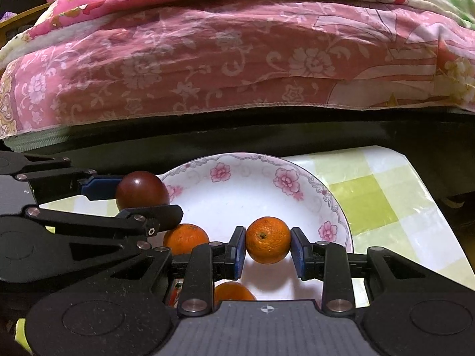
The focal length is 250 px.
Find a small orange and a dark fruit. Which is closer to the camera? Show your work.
Small orange: pixel (268, 239), depth ≈ 13.3 cm
Dark fruit: pixel (142, 191), depth ≈ 15.6 cm
Compare the depths: 13.3 < 15.6
Answer: small orange
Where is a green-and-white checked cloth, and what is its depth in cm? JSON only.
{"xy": [367, 204], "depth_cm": 21.1}
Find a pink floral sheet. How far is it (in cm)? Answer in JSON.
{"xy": [233, 70], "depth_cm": 21.6}
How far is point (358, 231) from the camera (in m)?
0.195
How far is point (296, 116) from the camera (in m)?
0.249
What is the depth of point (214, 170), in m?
0.227
